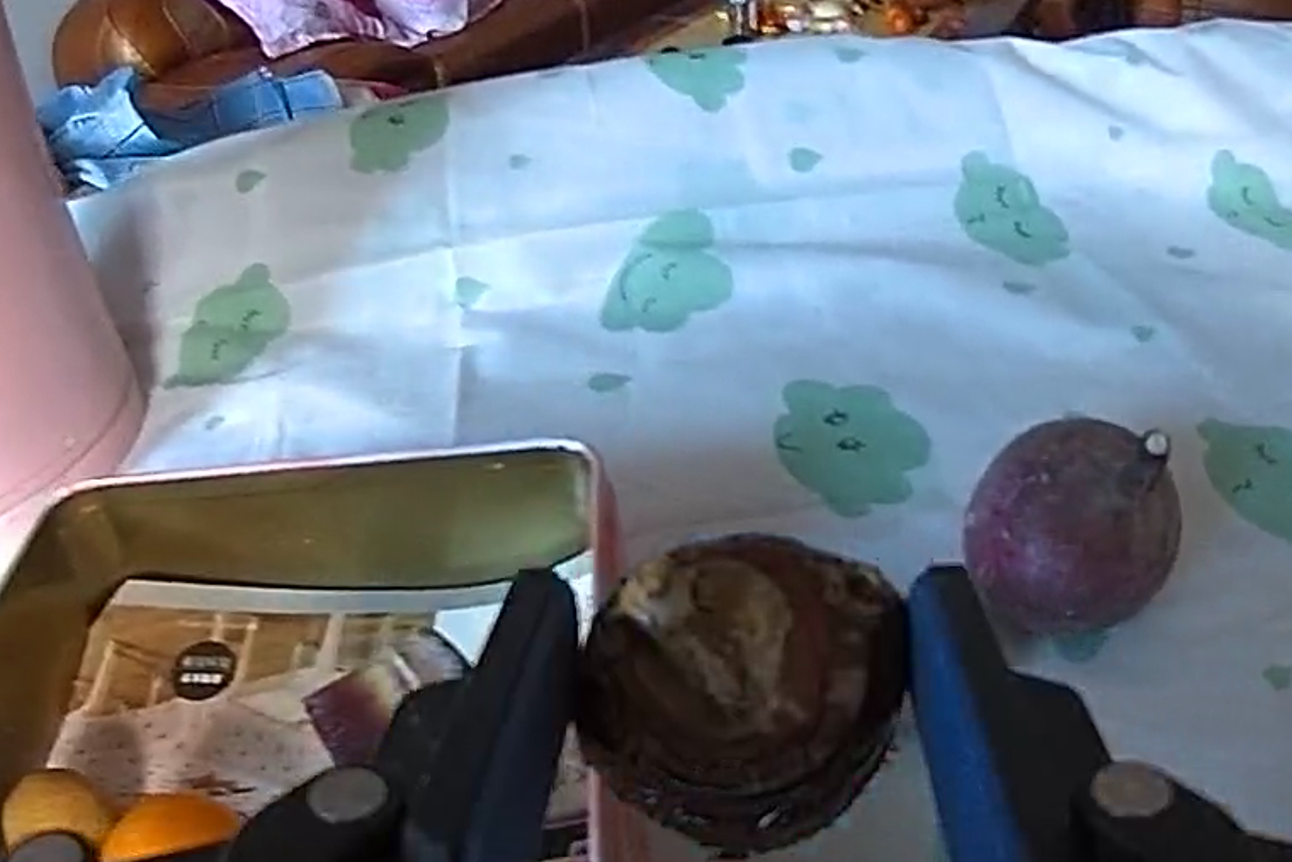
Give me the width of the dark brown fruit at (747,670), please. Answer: Around 3.6 cm
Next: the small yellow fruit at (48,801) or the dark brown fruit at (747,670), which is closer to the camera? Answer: The dark brown fruit
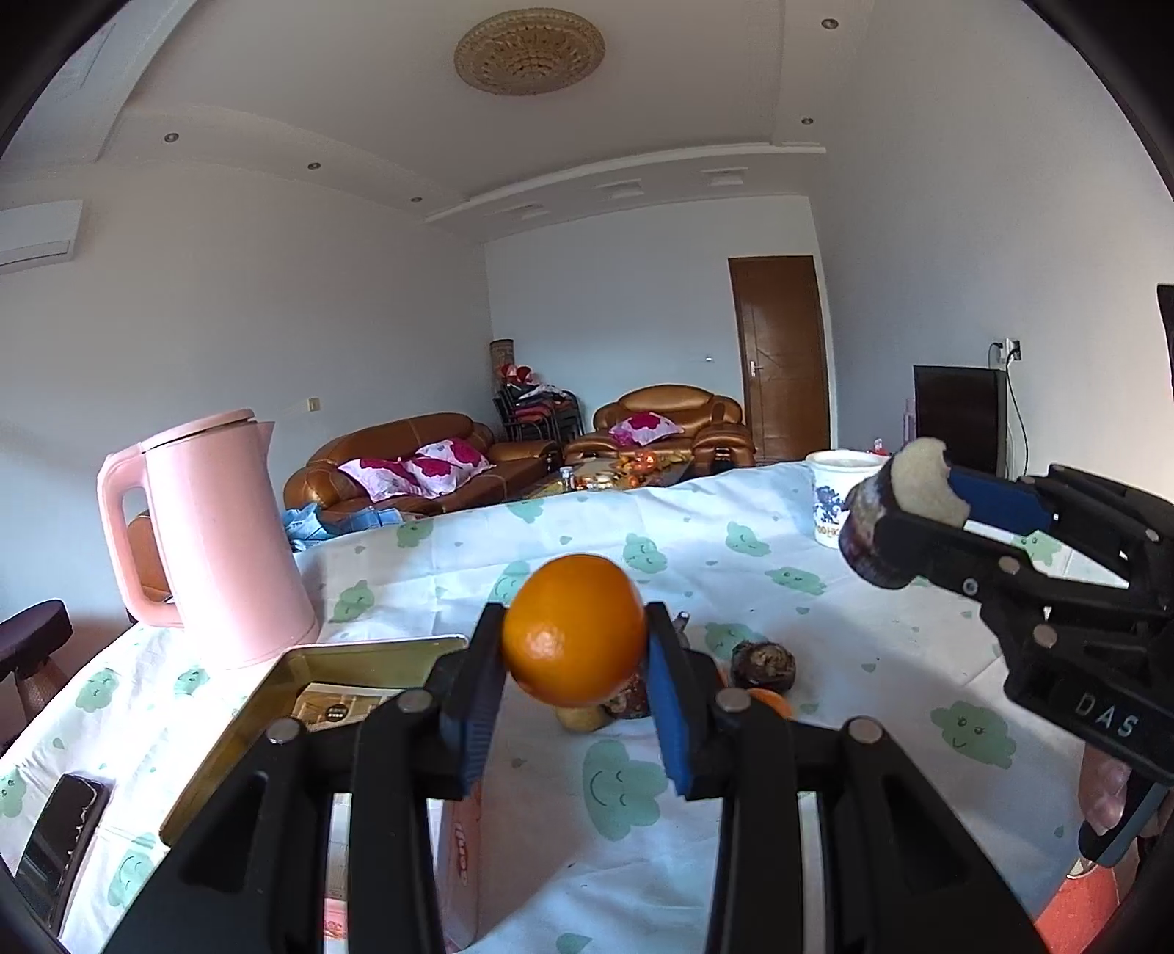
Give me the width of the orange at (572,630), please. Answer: Around 3.6 cm
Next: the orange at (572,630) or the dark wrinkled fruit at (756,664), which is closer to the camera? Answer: The orange
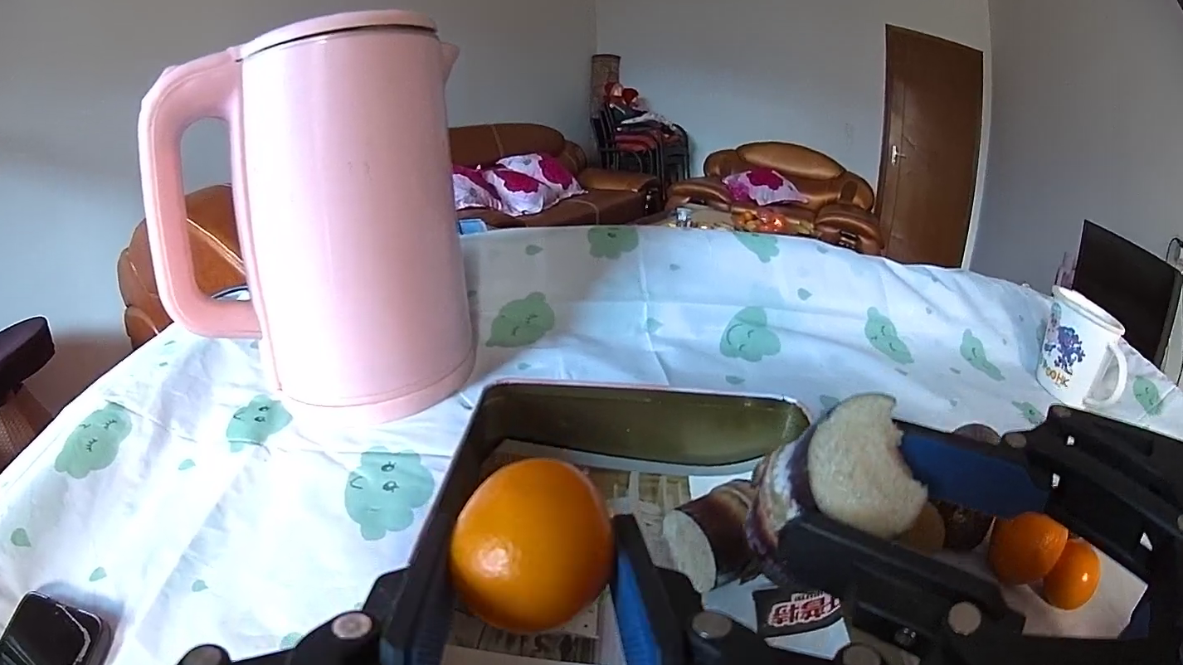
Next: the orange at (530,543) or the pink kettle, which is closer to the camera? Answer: The orange
